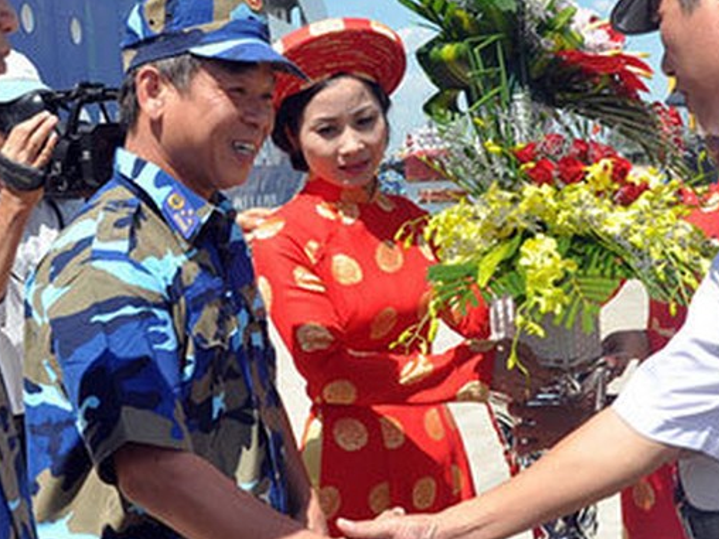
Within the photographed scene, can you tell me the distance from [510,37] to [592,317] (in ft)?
2.28

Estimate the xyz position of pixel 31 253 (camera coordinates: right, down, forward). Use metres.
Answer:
(-1.02, -0.05, 3.25)

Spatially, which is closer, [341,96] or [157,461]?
[157,461]

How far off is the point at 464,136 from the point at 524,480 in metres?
0.84

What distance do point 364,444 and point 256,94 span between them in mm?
1075

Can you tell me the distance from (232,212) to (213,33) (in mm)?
355

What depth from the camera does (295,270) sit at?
103 inches

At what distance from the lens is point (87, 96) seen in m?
2.96

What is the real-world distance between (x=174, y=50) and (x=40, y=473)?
0.83 metres

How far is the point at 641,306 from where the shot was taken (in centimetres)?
1072

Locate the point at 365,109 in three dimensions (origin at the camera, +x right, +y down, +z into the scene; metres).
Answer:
(0.02, -0.43, 2.72)

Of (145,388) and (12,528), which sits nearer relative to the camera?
(12,528)

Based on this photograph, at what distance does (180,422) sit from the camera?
1705 millimetres

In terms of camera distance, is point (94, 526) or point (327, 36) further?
point (327, 36)

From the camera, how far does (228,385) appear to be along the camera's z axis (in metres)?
1.89

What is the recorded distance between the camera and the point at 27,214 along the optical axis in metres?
2.94

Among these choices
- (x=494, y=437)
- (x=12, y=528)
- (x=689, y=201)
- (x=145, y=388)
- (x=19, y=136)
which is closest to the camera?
(x=12, y=528)

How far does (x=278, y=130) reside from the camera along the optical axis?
286 centimetres

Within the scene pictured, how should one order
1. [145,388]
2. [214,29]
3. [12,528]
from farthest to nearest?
[214,29], [145,388], [12,528]

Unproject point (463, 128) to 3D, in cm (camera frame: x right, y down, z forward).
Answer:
(25, -34, 245)

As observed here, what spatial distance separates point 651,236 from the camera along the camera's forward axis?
226 cm

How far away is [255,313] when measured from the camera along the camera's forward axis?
207cm

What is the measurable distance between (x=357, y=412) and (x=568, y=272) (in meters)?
0.74
